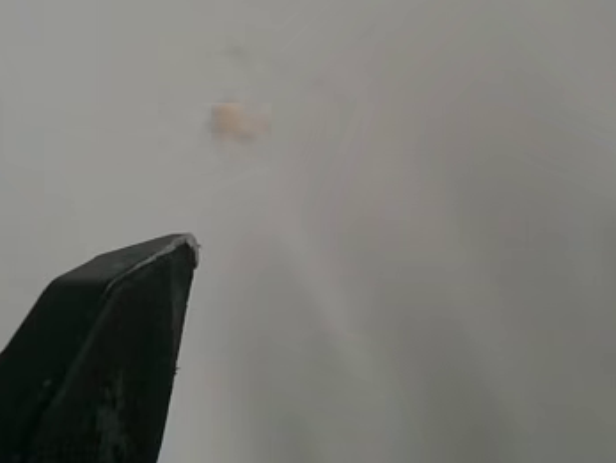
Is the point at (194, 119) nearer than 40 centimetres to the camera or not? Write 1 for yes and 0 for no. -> 1
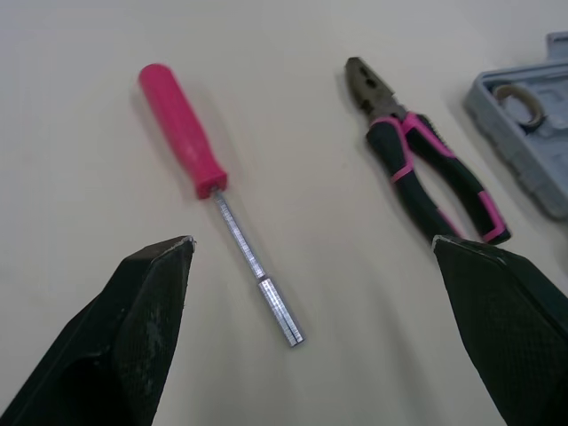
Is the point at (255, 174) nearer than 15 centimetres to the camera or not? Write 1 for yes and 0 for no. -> 0
